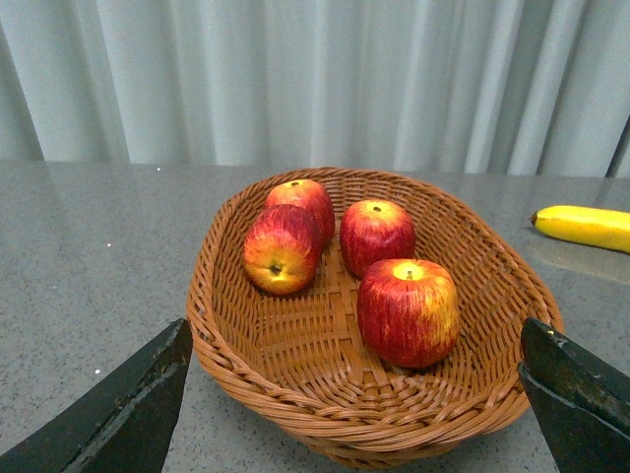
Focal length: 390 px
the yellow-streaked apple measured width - 6 centimetres.
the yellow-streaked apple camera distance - 24 centimetres.
